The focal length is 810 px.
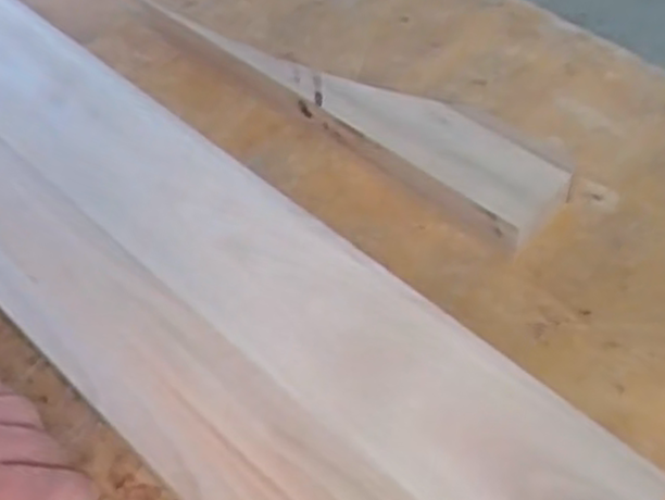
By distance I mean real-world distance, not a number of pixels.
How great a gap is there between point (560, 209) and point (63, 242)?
356mm

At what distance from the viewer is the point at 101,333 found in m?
0.512

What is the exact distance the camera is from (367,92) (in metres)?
0.621

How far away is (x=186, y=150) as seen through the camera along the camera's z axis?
1.818ft

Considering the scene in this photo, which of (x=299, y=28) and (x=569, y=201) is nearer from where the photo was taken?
(x=569, y=201)

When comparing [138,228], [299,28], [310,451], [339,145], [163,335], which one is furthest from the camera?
[299,28]

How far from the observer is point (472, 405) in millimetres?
445

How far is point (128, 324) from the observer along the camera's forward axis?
0.515 metres

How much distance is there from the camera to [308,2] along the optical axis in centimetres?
74.3

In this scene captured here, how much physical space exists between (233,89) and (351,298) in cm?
27.1

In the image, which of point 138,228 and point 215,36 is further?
point 215,36

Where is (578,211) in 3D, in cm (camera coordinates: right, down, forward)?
(18.4, -2.9, 59.9)

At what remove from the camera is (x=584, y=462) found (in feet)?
1.362

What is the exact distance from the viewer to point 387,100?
620 millimetres

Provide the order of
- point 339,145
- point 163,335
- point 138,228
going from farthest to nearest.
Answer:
1. point 339,145
2. point 138,228
3. point 163,335

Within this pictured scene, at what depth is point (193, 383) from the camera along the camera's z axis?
491 millimetres

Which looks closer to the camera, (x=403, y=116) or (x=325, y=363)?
(x=325, y=363)

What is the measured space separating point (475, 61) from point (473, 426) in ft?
1.209

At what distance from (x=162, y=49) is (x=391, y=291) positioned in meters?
0.363

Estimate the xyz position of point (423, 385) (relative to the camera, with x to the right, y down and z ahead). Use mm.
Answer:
(52, 78, 461)

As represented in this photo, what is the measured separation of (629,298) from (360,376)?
210 mm

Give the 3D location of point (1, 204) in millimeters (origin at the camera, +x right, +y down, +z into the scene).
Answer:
(-232, -32, 575)

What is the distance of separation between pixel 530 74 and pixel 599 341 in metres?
0.257
